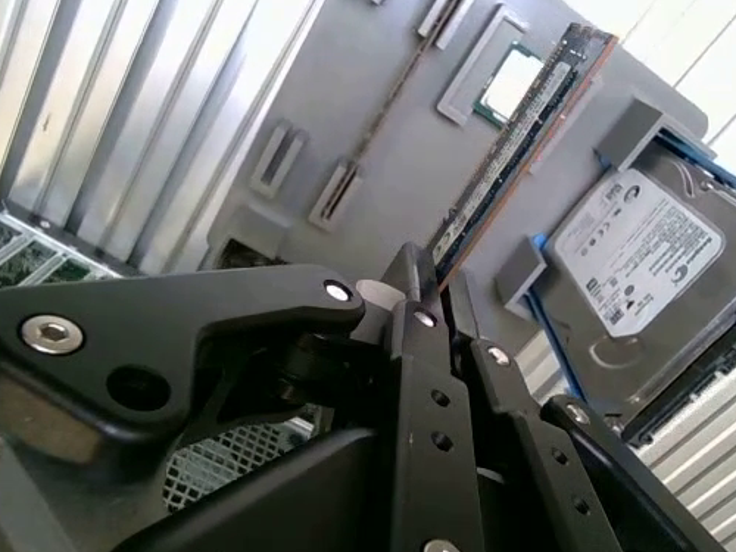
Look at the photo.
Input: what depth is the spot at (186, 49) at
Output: About 31 centimetres.
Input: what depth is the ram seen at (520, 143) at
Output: About 14 centimetres.
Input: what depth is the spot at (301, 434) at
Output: About 34 centimetres.
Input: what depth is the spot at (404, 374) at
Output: About 9 centimetres.
